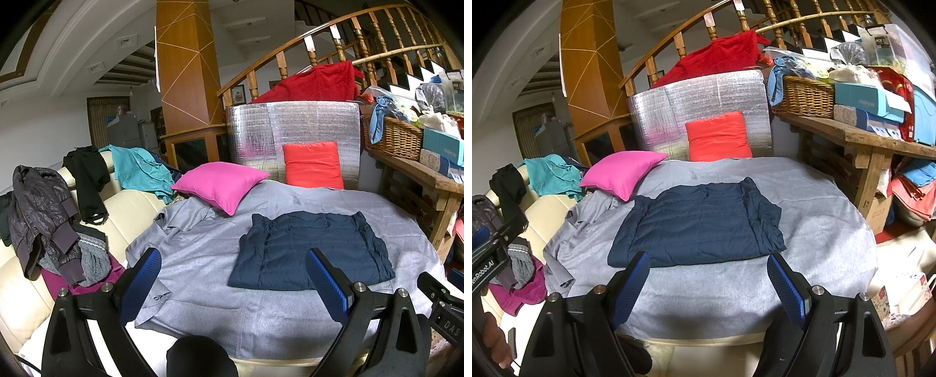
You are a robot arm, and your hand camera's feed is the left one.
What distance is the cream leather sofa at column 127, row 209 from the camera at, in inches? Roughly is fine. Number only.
28

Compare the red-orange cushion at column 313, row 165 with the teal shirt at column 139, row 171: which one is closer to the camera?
teal shirt

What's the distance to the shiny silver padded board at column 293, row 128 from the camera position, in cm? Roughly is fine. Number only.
116

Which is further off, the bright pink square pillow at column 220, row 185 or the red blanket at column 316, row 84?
red blanket

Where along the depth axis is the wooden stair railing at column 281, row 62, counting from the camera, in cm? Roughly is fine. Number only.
102

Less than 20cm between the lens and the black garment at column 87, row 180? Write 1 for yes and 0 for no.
0

